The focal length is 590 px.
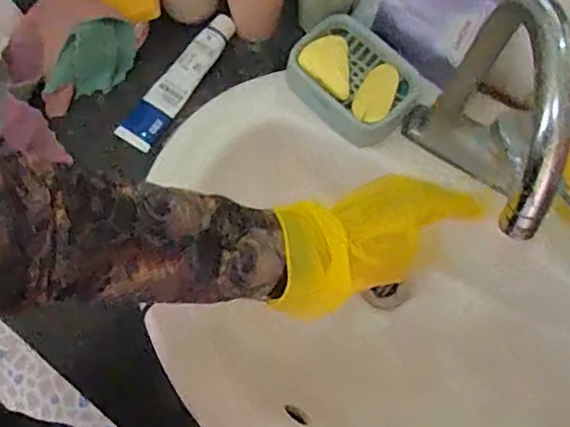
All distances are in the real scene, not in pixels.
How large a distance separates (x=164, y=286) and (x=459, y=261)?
14.76 inches

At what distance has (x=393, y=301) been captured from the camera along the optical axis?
68.5 cm

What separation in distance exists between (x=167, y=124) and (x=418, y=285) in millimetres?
322

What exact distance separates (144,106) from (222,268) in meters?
0.291

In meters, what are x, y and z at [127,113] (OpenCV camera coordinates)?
(-0.166, -0.106, 0.617)

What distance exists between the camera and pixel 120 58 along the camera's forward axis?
24.11 inches

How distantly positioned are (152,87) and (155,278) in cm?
31.0

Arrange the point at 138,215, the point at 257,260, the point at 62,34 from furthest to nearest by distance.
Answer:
the point at 62,34 → the point at 257,260 → the point at 138,215

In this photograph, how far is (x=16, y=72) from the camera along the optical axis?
581 millimetres

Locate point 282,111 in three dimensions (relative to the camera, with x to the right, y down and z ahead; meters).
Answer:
(-0.003, -0.102, 0.597)

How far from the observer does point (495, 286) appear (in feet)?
2.065

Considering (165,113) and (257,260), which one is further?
(165,113)

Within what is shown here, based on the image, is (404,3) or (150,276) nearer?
(150,276)

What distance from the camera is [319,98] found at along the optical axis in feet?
1.936

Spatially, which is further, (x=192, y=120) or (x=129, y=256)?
(x=192, y=120)

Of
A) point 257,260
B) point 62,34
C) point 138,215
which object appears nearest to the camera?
point 138,215

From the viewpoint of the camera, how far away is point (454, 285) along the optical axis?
2.125ft

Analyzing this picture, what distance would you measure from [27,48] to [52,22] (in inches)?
1.49

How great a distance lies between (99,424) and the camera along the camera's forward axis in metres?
1.171

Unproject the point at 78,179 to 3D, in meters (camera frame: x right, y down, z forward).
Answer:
(-0.122, -0.020, 0.343)

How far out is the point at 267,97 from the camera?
603 millimetres

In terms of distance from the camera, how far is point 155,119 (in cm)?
61.1

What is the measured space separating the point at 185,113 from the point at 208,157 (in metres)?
0.059
